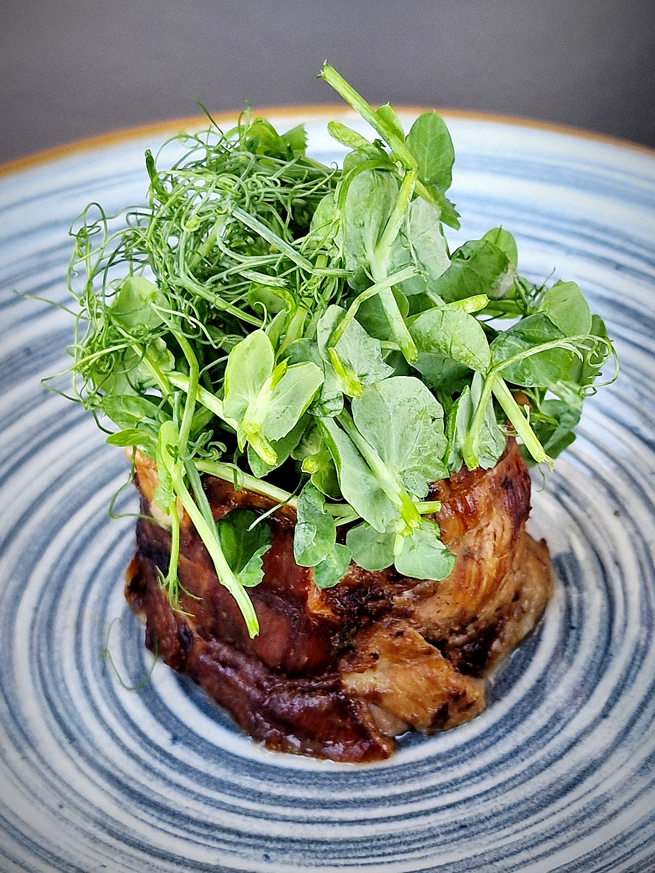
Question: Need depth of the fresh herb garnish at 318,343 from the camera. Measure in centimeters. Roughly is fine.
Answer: 27 cm.

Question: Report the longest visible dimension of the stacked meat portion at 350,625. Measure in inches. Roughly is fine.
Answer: I'd put the stacked meat portion at 350,625 at 3 in.

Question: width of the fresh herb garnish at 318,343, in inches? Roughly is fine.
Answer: Maybe 4 in.

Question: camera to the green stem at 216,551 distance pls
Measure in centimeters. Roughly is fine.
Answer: Its depth is about 27 cm.

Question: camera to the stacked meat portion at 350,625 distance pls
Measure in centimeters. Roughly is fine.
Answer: The camera is 30 cm from the stacked meat portion at 350,625.

